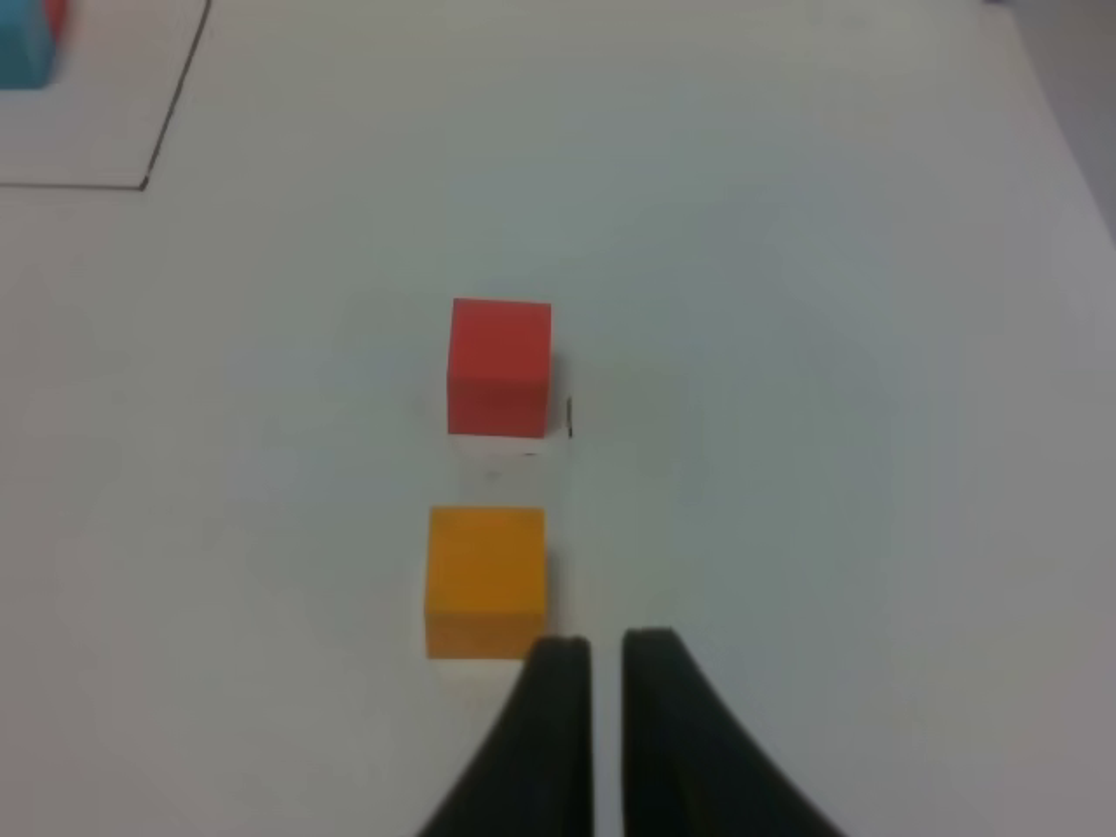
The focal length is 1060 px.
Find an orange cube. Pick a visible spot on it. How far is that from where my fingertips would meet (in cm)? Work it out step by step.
Where the fingertips would meet: at (583, 684), depth: about 12.0 cm
Orange cube: at (485, 562), depth: about 35.9 cm
Ahead = object depth - fingertip depth = 35.9 - 12.0 = 23.9 cm
Right of the fingertips: about -2.8 cm
Down from the fingertips: about 1.8 cm
Distance = sqrt(ahead^2 + right^2 + down^2) = sqrt(23.9^2 + (-2.8)^2 + 1.8^2) = 24.1 cm
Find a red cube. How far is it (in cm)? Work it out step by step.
Position in the image: (497, 379)
Edges: (495, 434), (503, 301)
Size in pixels = sqrt((503 - 495)^2 + (434 - 301)^2) = 133 px
True size: about 5.4 cm
Depth = focal length * true size / size in pixels = 1060 * 5.4 / 133 = 43.0 cm
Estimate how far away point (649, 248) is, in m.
0.515
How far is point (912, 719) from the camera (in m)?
0.375
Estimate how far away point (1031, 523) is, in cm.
43.0
